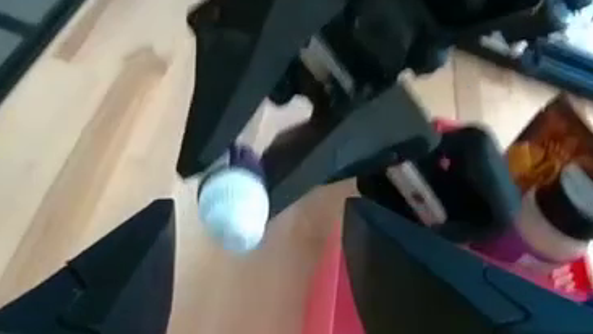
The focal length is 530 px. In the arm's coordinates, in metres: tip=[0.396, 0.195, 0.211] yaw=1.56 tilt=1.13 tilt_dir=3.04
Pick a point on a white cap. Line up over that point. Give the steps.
White cap: pixel (232, 195)
Where the gripper would land: (260, 250)
Offset right in the image ≈ -0.006 m
Offset up in the image ≈ 0.012 m
Image right, in the arm's axes = (cos(yaw), sin(yaw)) = (cos(1.56), sin(1.56)) = (0.011, 1.000)
Image up, in the arm's axes = (-sin(yaw), cos(yaw)) = (-1.000, 0.011)
Move = offset right * image right + offset up * image up = -0.006 * (0.011, 1.000) + 0.012 * (-1.000, 0.011) = (-0.012, -0.006) m
New position = tip + move = (0.396, 0.195) + (-0.012, -0.006) = (0.384, 0.189) m
Length of the move = sqrt((-0.012)^2 + (-0.006)^2) = 0.013 m
Lined up before moving (within 0.02 m)? 0.013 < 0.02, so yes
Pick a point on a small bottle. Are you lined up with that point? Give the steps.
Small bottle: pixel (567, 214)
Where the gripper would land: (260, 250)
Offset right in the image ≈ 0.224 m
Offset up in the image ≈ 0.119 m
Image right, in the arm's axes = (cos(yaw), sin(yaw)) = (cos(1.56), sin(1.56)) = (0.011, 1.000)
Image up, in the arm's axes = (-sin(yaw), cos(yaw)) = (-1.000, 0.011)
Move = offset right * image right + offset up * image up = 0.224 * (0.011, 1.000) + 0.119 * (-1.000, 0.011) = (-0.117, 0.225) m
New position = tip + move = (0.396, 0.195) + (-0.117, 0.225) = (0.279, 0.420) m
Length of the move = sqrt((-0.117)^2 + 0.225^2) = 0.254 m
Lined up (within 0.02 m)? 0.254 >= 0.02, so no
